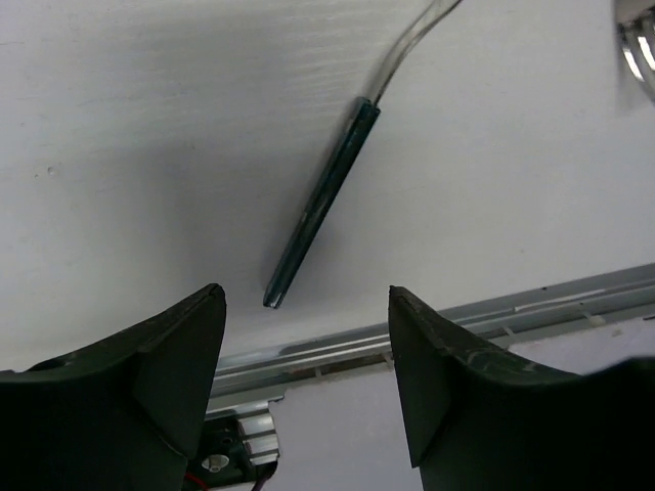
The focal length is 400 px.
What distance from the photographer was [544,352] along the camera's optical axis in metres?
0.302

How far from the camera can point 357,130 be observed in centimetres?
16.4

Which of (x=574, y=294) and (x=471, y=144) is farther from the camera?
(x=574, y=294)

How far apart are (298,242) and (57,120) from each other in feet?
0.354

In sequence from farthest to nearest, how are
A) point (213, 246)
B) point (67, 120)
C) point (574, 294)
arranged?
point (574, 294) → point (213, 246) → point (67, 120)

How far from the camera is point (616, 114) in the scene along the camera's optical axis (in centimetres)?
19.1

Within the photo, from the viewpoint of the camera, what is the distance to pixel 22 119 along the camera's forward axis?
144mm

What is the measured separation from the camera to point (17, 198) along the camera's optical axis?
16.1cm

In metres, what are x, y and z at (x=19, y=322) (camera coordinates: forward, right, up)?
(0.199, -0.150, -0.037)

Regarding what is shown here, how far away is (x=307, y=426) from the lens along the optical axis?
30.2 centimetres

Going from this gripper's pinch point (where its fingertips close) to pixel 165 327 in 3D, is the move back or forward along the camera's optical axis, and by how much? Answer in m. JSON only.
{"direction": "back", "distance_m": 0.050}

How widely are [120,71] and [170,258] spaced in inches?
3.35

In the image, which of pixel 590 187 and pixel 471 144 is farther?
pixel 590 187

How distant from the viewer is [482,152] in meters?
0.190

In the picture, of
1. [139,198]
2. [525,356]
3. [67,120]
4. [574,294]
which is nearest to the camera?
[67,120]

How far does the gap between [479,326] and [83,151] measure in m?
0.256

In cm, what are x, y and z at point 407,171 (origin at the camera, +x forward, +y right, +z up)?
(18.9, 4.1, 3.7)

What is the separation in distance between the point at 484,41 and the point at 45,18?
0.516 ft

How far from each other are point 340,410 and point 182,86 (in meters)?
0.244

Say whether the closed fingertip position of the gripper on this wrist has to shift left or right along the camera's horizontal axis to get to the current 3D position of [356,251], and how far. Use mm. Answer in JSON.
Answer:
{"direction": "right", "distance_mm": 25}

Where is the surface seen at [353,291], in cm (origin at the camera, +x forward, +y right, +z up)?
(23.0, 1.9, -2.4)

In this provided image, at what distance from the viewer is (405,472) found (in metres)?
0.388

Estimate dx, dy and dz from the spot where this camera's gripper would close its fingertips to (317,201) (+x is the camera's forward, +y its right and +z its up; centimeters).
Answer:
(3.3, 0.4, 3.9)

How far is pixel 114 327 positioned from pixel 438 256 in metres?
0.181

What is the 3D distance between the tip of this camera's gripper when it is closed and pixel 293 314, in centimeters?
8.6

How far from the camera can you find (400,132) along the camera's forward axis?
17.6 centimetres
